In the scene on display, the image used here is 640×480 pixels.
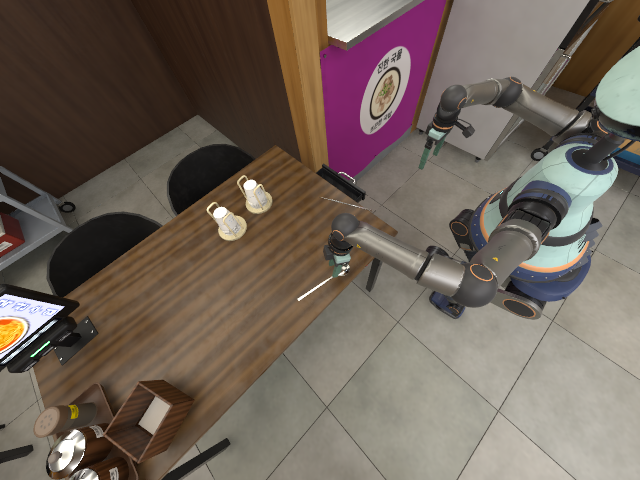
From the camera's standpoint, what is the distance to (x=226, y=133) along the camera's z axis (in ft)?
7.439

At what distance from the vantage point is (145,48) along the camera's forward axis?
197.9cm

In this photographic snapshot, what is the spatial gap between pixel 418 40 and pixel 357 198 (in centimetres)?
110.1

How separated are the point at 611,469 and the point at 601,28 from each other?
2.900 m

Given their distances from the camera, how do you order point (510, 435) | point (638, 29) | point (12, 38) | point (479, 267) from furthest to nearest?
point (638, 29) > point (12, 38) > point (510, 435) > point (479, 267)

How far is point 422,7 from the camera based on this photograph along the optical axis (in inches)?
48.36

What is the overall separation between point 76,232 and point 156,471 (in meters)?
0.898

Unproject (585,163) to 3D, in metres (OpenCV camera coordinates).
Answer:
(0.672, -0.194, 0.605)

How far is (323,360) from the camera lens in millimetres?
1357

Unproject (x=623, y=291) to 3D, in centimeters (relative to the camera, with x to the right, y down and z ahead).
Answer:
(174.9, 29.7, 137.8)

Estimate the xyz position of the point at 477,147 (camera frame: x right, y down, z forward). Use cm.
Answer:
(118.7, -69.7, 180.2)

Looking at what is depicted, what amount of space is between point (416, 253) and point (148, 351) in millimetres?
857

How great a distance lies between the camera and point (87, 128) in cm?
202.4

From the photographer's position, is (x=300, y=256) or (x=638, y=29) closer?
(x=300, y=256)

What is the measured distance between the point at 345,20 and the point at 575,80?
2485mm

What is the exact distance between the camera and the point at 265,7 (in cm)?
86.4

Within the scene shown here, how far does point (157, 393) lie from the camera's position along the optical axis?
61.7 centimetres

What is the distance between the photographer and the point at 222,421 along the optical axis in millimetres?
1267

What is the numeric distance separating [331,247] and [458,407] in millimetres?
1212

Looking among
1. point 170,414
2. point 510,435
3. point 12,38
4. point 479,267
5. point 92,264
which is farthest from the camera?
point 12,38

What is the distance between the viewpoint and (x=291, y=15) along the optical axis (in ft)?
2.637

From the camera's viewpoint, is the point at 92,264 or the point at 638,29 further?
the point at 638,29

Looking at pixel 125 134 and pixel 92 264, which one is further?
pixel 125 134
